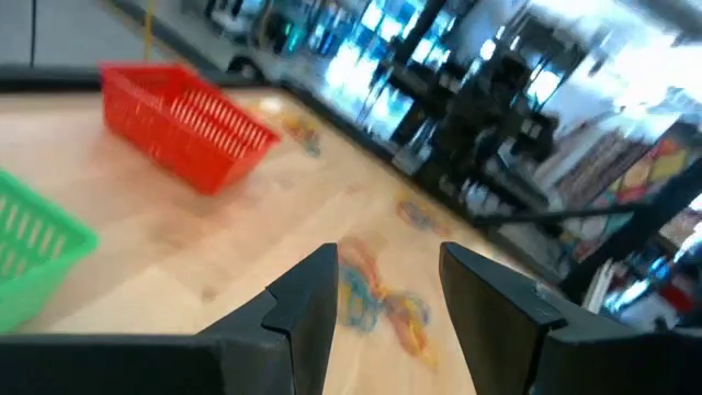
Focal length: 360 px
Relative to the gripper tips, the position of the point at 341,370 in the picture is lower.
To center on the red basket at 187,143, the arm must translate left.
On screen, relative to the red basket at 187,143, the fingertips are lower.
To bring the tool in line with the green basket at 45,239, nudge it left.
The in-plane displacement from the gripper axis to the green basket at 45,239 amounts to 16.3 cm left and 2.2 cm down.
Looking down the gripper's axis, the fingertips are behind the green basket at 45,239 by 6.0 cm.
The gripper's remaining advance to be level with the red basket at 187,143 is 22.0 cm.
